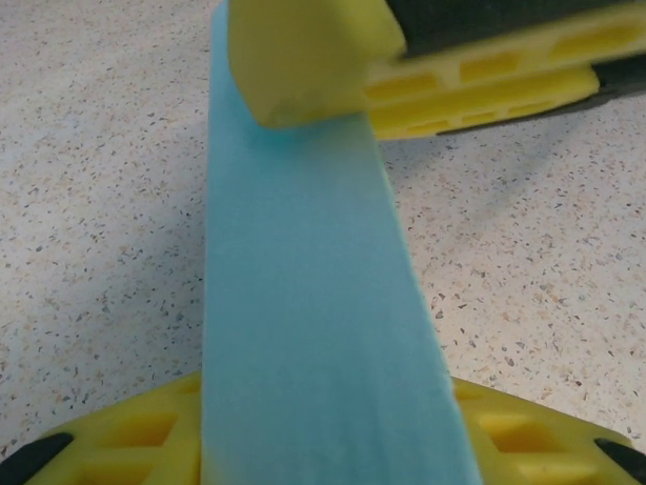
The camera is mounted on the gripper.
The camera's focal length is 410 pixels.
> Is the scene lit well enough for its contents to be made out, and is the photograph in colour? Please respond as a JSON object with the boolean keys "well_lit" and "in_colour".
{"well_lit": true, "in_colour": true}
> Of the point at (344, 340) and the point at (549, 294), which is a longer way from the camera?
the point at (549, 294)
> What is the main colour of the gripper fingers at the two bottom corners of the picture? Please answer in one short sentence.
The gripper fingers are mainly yellow.
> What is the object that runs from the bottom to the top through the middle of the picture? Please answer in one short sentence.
It is a long, straight, light blue bar or block with a flat face.
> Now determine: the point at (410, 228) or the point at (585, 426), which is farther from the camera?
the point at (410, 228)
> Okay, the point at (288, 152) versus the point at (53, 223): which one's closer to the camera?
the point at (288, 152)
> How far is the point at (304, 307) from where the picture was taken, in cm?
7 centimetres
